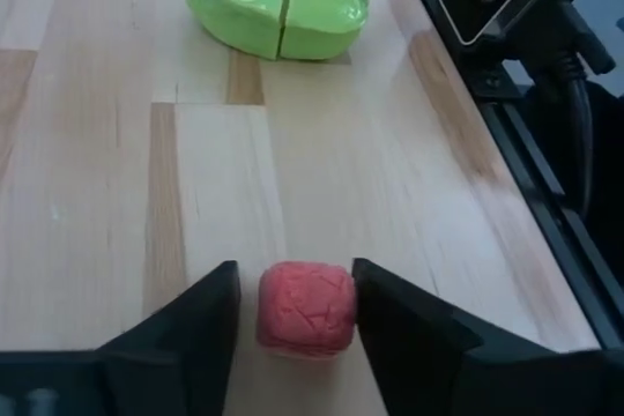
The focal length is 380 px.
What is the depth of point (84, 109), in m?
0.14
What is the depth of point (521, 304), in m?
0.13
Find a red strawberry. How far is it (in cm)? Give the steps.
Location: (306, 306)
Opposite edges: (258, 305), (355, 313)
Size in pixels = √((355 - 258)² + (313 - 305)²) = 97 px
Real size ≈ 2.4 cm
Distance from the camera = focal length · real size / size in pixels = 380 · 2.4 / 97 = 9.4 cm
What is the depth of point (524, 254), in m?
0.14
